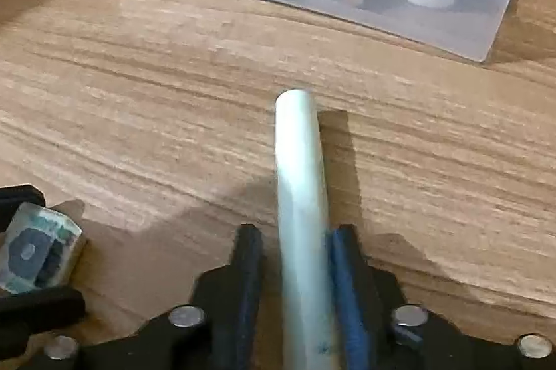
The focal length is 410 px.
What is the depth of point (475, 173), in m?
0.145
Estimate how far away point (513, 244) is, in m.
0.126
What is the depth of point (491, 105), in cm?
16.4
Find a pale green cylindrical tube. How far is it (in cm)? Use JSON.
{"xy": [312, 360], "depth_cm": 9.8}
